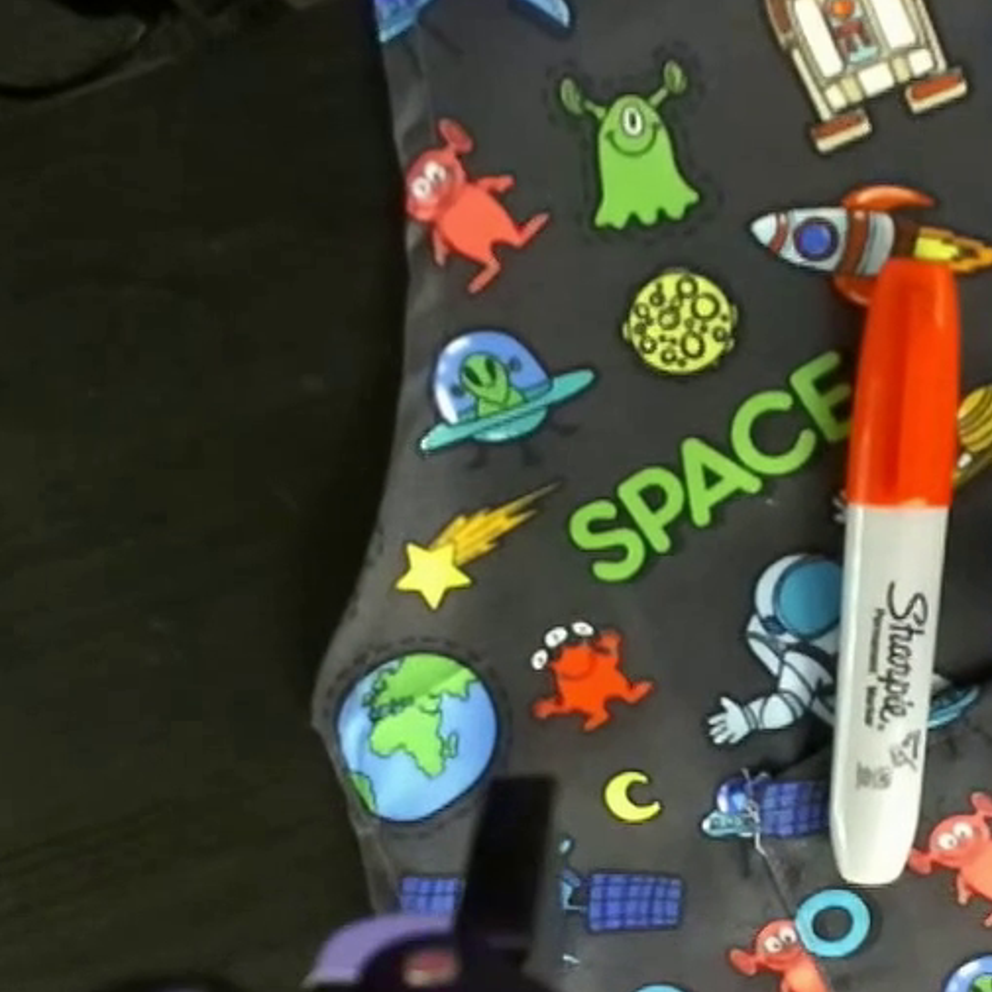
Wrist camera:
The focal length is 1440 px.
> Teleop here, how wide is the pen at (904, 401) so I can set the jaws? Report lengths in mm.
I'd say 21 millimetres.
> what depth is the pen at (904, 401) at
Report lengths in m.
I'd say 0.297 metres.
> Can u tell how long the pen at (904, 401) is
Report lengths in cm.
13.7 centimetres, roughly.
